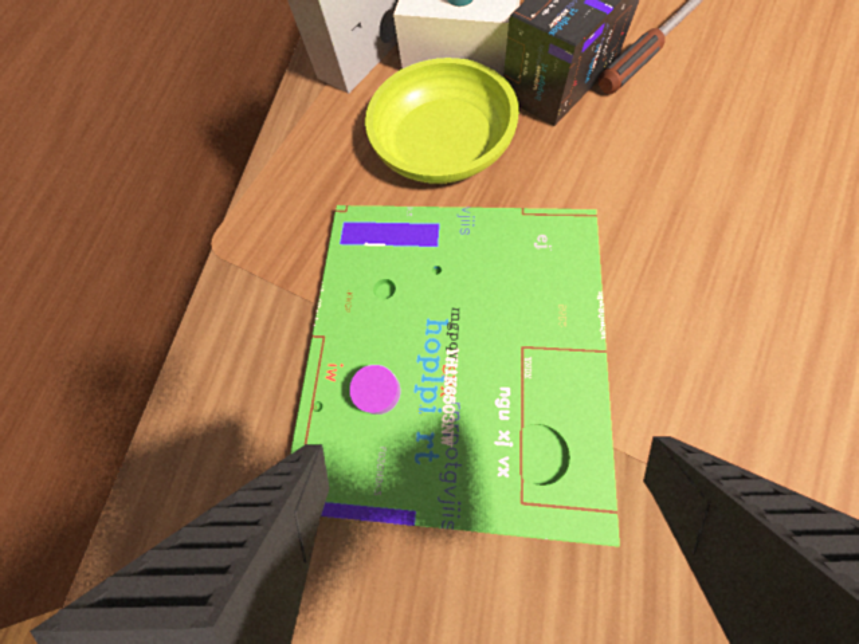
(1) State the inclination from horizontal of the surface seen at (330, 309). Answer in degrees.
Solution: 0
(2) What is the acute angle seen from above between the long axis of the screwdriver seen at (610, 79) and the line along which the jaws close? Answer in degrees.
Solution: 44
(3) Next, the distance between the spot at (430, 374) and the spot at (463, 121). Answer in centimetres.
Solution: 18.5
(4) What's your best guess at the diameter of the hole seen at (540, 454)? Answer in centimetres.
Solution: 2.9
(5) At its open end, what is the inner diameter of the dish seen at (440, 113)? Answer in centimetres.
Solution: 9.1
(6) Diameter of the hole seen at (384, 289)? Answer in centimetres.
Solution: 1.4
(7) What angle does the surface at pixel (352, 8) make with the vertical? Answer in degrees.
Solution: 0
